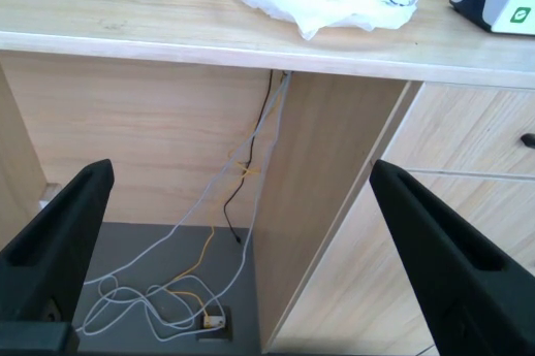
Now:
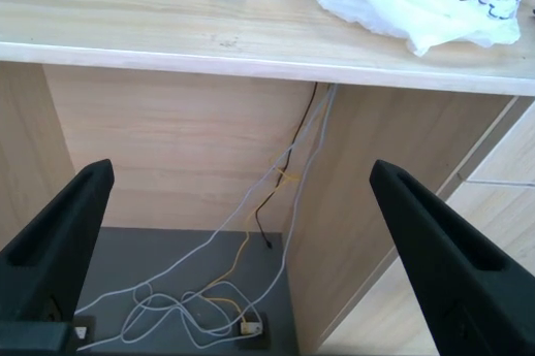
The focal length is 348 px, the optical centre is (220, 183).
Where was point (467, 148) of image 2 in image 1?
[376, 134]
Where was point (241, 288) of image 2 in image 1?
[206, 282]
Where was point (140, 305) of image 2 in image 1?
[105, 298]
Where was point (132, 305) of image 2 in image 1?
[97, 298]
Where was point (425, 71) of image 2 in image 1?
[305, 53]
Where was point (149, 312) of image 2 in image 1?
[113, 304]
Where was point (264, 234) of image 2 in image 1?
[233, 229]
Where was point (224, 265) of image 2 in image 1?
[191, 259]
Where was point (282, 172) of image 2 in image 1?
[244, 167]
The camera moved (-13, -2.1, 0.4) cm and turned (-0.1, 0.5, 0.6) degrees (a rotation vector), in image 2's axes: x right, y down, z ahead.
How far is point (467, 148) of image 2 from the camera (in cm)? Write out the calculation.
Match in image 1: (376, 134)
Lens distortion: small
With the camera's turn undone = (376, 134) rotated by (0.1, -0.5, -0.6) degrees = (372, 132)
Disparity in x = 372 - 467 = -95 px
Pixels from centre = 372 - 220 = 152 px
Depth = (focal length × move right - pixels from centre × move ahead) / disparity = (348 × (-13) - 152 × 0.4) / (-95) = (-4524 - 60.8) / (-95) = -4584.8 / (-95) = 48.3 cm
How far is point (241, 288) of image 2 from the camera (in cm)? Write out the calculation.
Match in image 1: (206, 282)
Lens distortion: small
With the camera's turn undone = (206, 282) rotated by (0.1, -0.5, -0.6) degrees = (204, 282)
Disparity in x = 204 - 241 = -37 px
Pixels from centre = 204 - 220 = -16 px
Depth = (focal length × move right - pixels from centre × move ahead) / disparity = (348 × (-13) - (-16) × 0.4) / (-37) = (-4524 - (-6.4)) / (-37) = -4517.6 / (-37) = 122.1 cm
